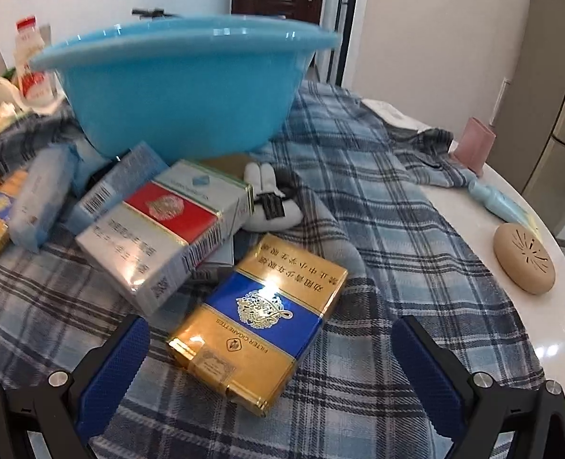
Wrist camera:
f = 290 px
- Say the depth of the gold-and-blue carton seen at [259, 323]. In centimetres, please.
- 12.6 centimetres.
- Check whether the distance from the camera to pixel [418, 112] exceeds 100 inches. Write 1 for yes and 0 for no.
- 0
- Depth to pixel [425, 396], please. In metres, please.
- 0.075 metres.
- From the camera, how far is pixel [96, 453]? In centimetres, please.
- 8.2 centimetres.
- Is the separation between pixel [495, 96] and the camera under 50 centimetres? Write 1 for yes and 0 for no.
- 0
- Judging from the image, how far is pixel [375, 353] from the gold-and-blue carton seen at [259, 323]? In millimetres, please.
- 66 millimetres.
